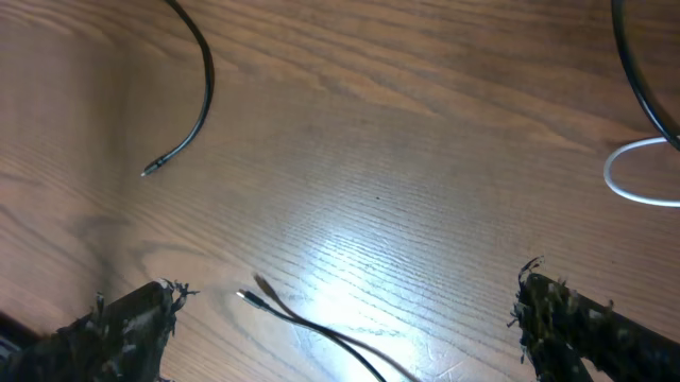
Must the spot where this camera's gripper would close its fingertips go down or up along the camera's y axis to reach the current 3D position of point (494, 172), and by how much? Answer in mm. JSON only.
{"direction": "up", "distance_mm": 47}

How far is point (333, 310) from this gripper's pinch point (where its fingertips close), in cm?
22.2

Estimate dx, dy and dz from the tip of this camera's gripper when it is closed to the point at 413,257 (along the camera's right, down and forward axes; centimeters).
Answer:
(6.2, 2.0, 18.3)

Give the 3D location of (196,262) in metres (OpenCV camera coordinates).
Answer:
(-0.143, 0.075, 0.351)

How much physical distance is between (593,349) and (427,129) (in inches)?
8.45

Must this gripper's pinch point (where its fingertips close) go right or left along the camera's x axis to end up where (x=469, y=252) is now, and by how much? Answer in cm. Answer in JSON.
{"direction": "right", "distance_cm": 10.2}

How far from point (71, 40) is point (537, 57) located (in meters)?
0.465

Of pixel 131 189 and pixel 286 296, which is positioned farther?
pixel 131 189

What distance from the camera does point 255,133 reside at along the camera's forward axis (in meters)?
0.315

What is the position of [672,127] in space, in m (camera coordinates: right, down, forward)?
(0.213, -0.039, 0.218)

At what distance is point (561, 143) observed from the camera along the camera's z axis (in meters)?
0.238

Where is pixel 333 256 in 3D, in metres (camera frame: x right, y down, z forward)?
(-0.003, 0.058, 0.301)

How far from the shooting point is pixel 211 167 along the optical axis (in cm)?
33.4

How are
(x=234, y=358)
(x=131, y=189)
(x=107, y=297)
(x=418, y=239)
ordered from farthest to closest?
1. (x=107, y=297)
2. (x=131, y=189)
3. (x=234, y=358)
4. (x=418, y=239)

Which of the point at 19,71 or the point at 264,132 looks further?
the point at 19,71

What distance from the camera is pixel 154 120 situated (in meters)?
0.352

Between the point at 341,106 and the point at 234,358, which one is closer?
the point at 341,106

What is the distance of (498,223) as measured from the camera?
0.837 ft

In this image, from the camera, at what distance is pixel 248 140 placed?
31.8 cm

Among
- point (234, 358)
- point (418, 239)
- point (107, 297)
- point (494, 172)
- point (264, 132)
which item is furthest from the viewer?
point (107, 297)

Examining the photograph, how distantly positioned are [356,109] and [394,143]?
0.139 feet

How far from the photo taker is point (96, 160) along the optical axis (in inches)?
15.14

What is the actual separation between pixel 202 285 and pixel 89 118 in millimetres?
229

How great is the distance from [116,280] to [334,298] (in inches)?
10.41

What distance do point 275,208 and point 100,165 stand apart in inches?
8.84

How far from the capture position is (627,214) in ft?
0.750

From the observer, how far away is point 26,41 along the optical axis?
0.405 m
